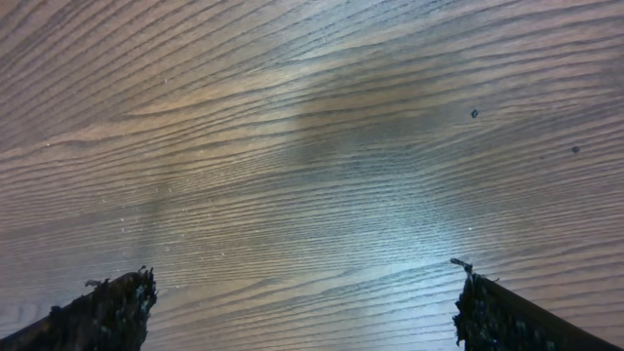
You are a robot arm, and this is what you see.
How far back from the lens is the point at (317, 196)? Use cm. 23.4 cm
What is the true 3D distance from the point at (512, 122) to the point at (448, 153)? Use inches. 1.6 in
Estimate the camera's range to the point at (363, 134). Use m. 0.211 m
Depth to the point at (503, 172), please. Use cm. 20.1 cm
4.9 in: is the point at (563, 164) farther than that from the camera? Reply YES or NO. YES
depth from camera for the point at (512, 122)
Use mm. 189 mm
